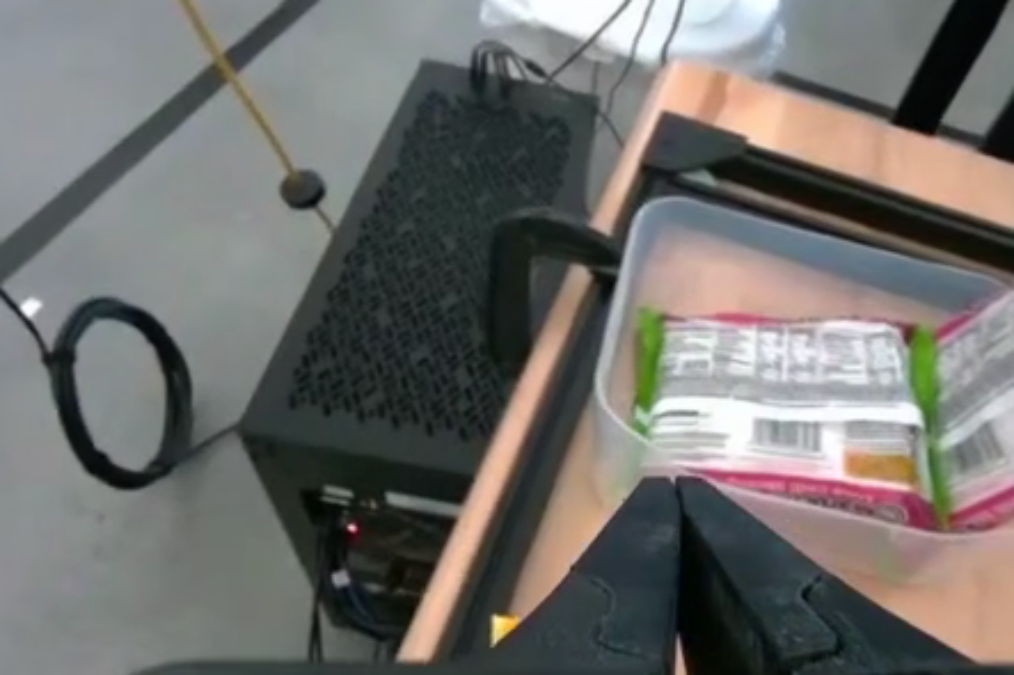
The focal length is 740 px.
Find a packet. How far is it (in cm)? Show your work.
Position in the image: (777, 403)
Endpoints: (637, 411), (923, 425)
Apparent span = √((923 − 637)² + (425 − 411)²) = 286 px
Real span ≈ 12.8 cm
Distance = focal length × real span / apparent span = 740 × 12.8 / 286 = 33.1 cm
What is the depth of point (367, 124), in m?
1.730
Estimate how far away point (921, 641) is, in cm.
6.2
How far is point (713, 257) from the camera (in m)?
0.450
